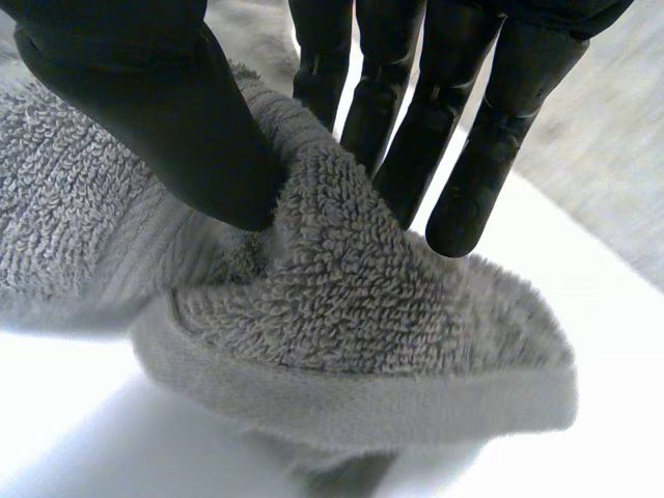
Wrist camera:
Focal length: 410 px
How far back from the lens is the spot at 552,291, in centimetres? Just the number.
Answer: 46.2
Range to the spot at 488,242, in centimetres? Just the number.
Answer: 47.1
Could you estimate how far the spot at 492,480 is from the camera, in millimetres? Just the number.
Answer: 283
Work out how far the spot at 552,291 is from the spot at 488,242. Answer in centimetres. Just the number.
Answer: 9.0
